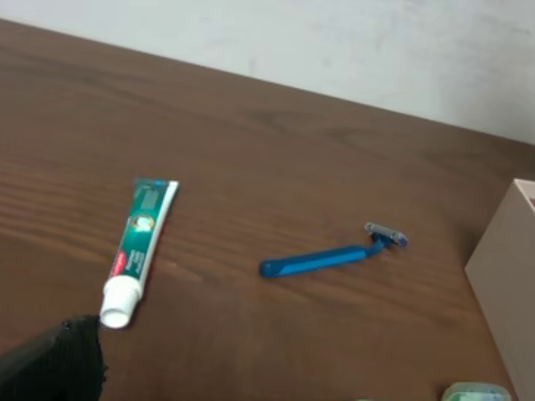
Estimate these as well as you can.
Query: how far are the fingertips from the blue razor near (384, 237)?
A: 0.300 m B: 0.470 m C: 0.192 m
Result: A: 0.300 m
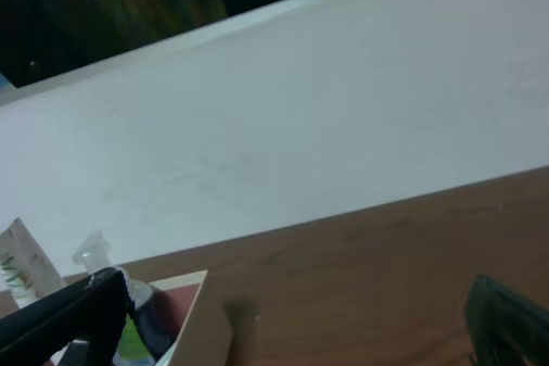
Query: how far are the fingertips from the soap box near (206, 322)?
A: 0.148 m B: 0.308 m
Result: B: 0.308 m
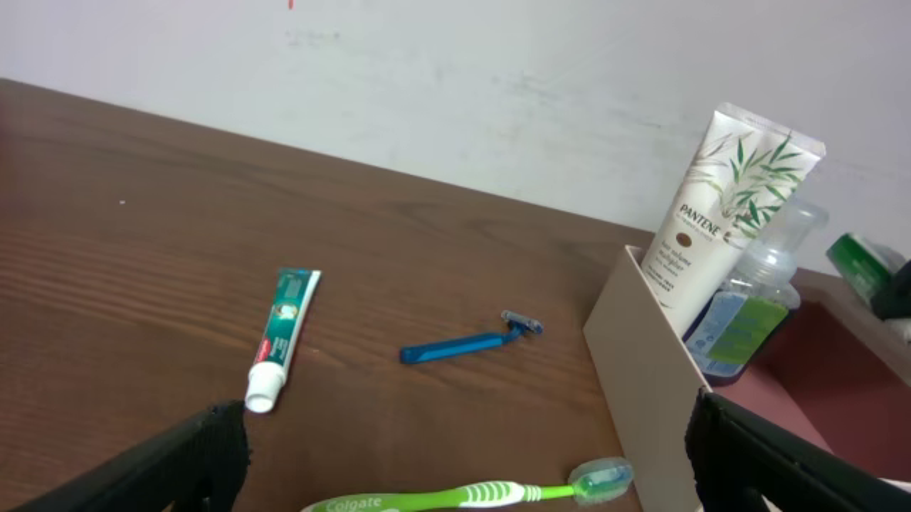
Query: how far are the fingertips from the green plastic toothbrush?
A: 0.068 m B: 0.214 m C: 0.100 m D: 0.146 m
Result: B: 0.214 m
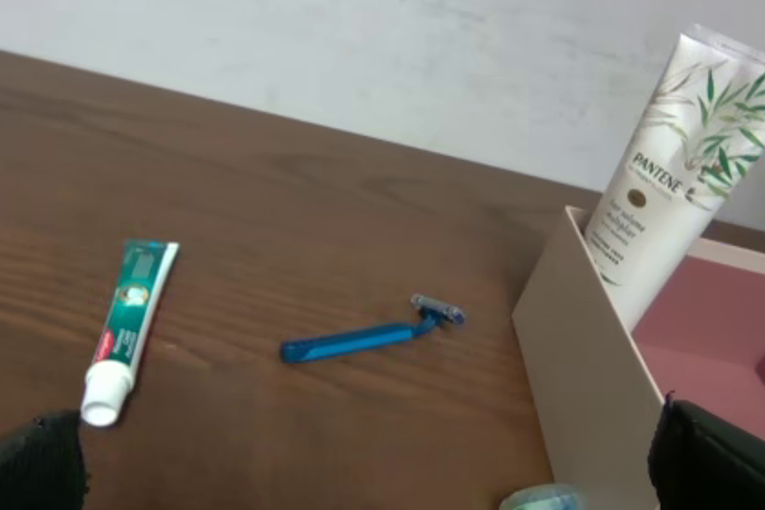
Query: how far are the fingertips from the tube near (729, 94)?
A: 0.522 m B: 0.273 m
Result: B: 0.273 m
